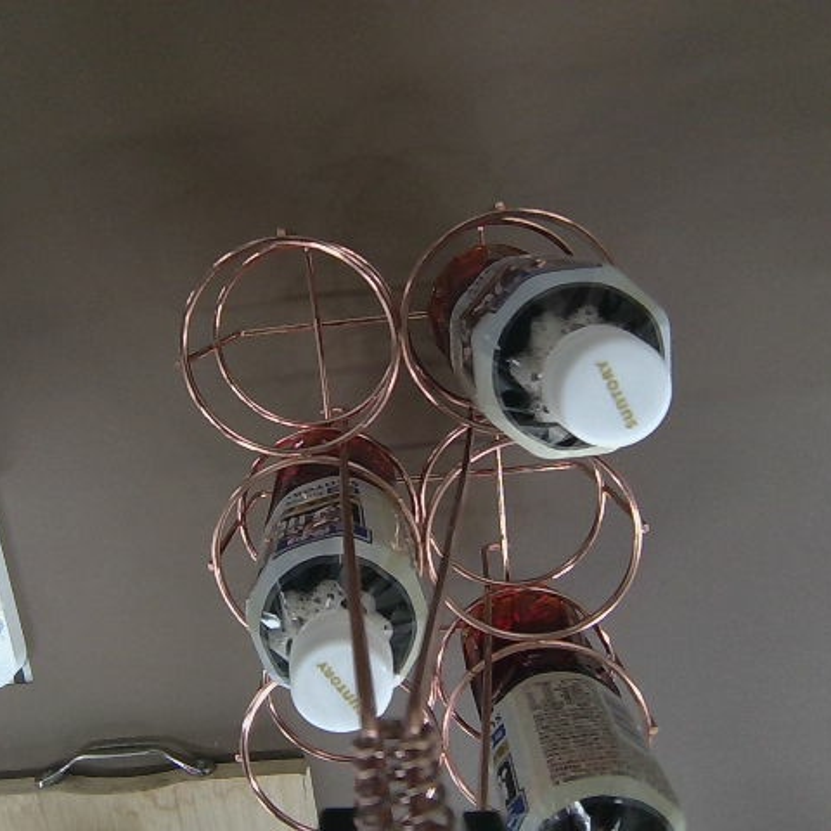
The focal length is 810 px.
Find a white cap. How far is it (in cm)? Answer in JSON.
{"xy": [605, 380], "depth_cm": 24.6}
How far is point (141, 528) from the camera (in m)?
0.492
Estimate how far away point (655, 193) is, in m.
0.424
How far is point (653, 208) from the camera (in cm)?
42.6
